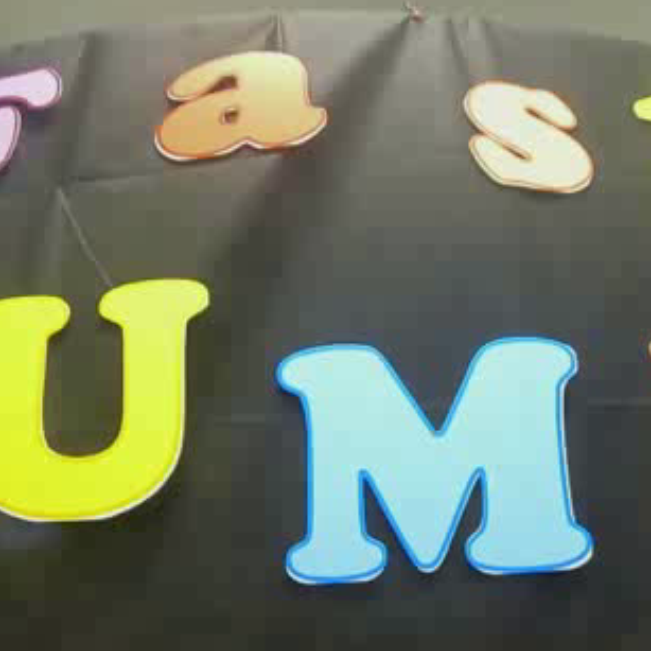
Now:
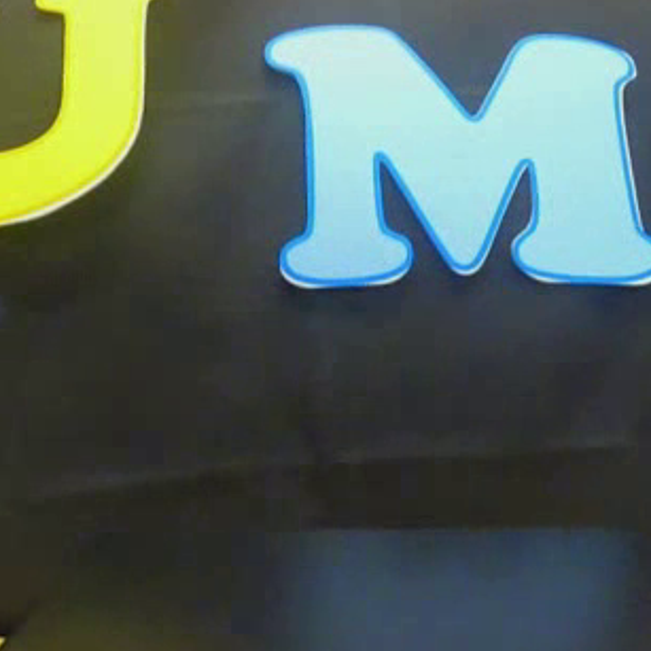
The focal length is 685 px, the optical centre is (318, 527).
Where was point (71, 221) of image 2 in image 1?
[131, 514]
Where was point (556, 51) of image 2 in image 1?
[510, 357]
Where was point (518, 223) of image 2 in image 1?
[471, 526]
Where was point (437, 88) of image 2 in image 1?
[410, 404]
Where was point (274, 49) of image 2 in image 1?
[285, 370]
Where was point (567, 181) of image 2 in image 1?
[512, 484]
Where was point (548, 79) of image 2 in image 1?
[501, 387]
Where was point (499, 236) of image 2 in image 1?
[455, 538]
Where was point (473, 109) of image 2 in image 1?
[438, 423]
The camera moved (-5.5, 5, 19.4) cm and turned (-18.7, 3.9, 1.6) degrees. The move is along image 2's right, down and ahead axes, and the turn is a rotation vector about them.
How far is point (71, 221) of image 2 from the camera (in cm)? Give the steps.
In image 1: (131, 514)
Lens distortion: too large to triangulate
Estimated depth ~ 47.4 cm
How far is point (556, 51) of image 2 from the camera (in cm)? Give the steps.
In image 1: (510, 357)
Lens distortion: too large to triangulate
Estimated depth ~ 44.3 cm
